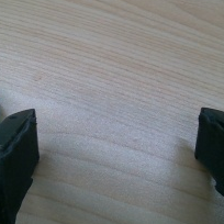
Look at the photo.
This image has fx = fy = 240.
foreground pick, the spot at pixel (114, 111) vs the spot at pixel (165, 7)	the spot at pixel (114, 111)
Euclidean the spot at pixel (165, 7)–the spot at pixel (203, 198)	4.7 in
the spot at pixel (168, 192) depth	4.1 in
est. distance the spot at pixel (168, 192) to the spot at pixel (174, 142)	0.9 in
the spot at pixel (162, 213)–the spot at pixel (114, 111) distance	2.0 in
